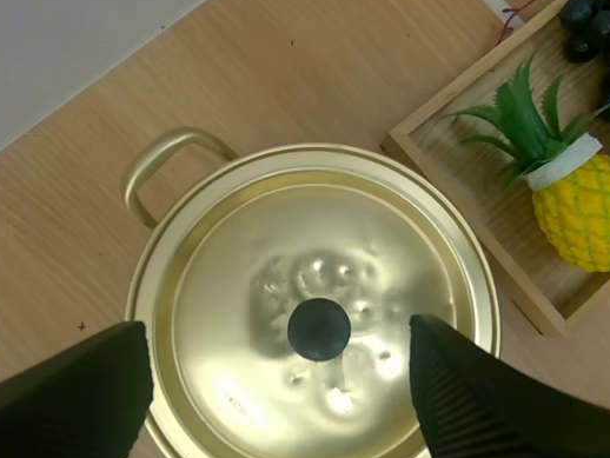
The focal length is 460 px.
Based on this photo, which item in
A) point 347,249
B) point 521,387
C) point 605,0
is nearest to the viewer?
point 521,387

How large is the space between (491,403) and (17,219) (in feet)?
0.969

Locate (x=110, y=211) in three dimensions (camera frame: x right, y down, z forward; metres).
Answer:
(-0.118, -0.011, 0.284)

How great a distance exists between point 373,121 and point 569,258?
0.144 m

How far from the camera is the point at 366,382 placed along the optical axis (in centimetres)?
20.4

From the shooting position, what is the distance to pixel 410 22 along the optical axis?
0.305 metres

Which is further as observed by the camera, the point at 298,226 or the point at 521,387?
the point at 298,226

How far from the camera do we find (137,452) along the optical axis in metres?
0.267

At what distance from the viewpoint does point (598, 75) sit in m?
0.294

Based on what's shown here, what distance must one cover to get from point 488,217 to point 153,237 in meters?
0.197

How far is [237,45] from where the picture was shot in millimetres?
299

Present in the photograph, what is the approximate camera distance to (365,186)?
21.8 cm

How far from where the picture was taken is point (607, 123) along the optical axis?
11.44 inches

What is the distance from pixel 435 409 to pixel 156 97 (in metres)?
0.262

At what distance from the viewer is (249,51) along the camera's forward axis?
29.9 cm

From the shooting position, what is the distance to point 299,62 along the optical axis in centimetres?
29.9

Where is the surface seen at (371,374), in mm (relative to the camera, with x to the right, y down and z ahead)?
(30, 66, 205)

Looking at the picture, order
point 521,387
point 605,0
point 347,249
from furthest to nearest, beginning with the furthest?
1. point 605,0
2. point 347,249
3. point 521,387

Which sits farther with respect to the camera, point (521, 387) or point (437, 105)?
point (437, 105)

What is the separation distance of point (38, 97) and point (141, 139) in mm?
60

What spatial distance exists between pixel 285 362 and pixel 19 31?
203mm

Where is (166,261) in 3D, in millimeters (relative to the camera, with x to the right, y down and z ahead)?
(-61, 15, 207)

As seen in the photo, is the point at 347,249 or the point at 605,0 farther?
the point at 605,0
